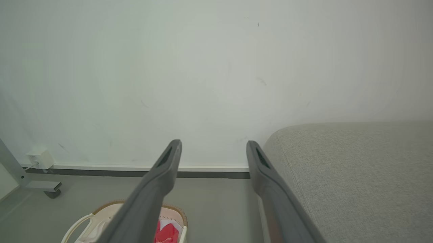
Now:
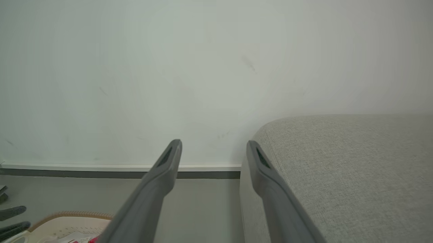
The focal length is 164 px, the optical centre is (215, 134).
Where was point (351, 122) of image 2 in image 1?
[345, 129]
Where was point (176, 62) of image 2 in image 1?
[204, 82]
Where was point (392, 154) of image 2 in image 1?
[370, 152]
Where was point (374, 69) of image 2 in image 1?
[370, 83]
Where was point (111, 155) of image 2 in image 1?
[146, 157]
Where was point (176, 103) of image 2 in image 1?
[203, 114]
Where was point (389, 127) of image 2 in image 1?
[375, 132]
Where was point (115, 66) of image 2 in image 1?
[156, 86]
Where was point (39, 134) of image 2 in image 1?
[89, 140]
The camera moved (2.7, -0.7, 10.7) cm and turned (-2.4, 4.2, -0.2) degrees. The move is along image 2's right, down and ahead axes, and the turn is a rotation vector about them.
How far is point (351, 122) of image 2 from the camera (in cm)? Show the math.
Match in image 1: (345, 129)
Lens distortion: too large to triangulate
Estimated depth ≈ 29.7 cm
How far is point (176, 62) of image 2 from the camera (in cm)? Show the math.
Match in image 1: (204, 82)
Lens distortion: small
With the camera's turn undone = (204, 82) rotated by (2.4, -4.2, 0.2) degrees = (192, 74)
Parallax in x = 192 - 176 = 16 px
Pixels from centre = 192 - 215 = -23 px
Depth = (focal length × move right - pixels from centre × move ahead) / parallax = (164 × 2.7 - (-23) × 10.7) / 16 = (442.8 - (-246.1)) / 16 = 688.9 / 16 = 43.1 cm
